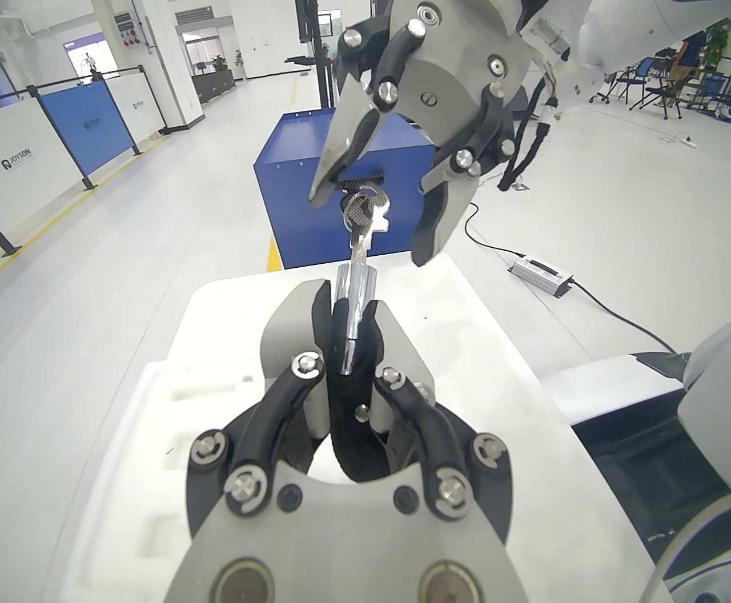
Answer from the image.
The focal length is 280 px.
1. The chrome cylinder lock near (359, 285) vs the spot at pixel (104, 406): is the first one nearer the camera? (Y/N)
Y
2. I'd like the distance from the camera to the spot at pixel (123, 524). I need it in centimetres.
27.6 centimetres
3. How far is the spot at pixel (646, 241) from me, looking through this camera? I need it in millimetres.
1611 millimetres
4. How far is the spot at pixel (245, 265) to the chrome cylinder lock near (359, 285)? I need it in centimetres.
177.9 centimetres
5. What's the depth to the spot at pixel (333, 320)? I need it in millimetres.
118 millimetres
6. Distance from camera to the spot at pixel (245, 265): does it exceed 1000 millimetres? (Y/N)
Y
